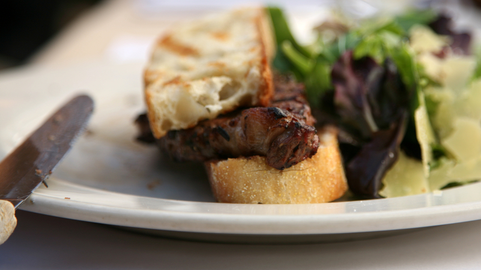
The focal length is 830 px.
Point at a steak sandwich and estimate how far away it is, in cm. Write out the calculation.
Pixel: (237, 114)
Edge pixels: (163, 37), (322, 201)
Apparent size = √((322 - 163)² + (201 - 37)²) = 228 px
True size ≈ 10.1 cm
Depth = focal length · true size / apparent size = 830 · 10.1 / 228 = 36.8 cm
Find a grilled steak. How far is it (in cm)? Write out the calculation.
Pixel: (248, 132)
Edge pixels: (140, 139), (314, 121)
Apparent size = √((314 - 140)² + (139 - 121)²) = 175 px
True size ≈ 7.6 cm
Depth = focal length · true size / apparent size = 830 · 7.6 / 175 = 36.0 cm
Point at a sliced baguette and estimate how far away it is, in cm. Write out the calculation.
Pixel: (284, 182)
Edge pixels: (211, 185), (343, 171)
Apparent size = √((343 - 211)² + (185 - 171)²) = 133 px
True size ≈ 5.7 cm
Depth = focal length · true size / apparent size = 830 · 5.7 / 133 = 35.6 cm
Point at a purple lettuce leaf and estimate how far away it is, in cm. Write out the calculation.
Pixel: (367, 94)
Edge pixels: (350, 51), (379, 129)
Apparent size = √((379 - 350)² + (129 - 51)²) = 83 px
True size ≈ 4.1 cm
Depth = focal length · true size / apparent size = 830 · 4.1 / 83 = 41.0 cm
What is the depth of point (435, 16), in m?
0.474
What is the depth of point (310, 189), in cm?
35.4
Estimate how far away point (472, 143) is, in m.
0.389
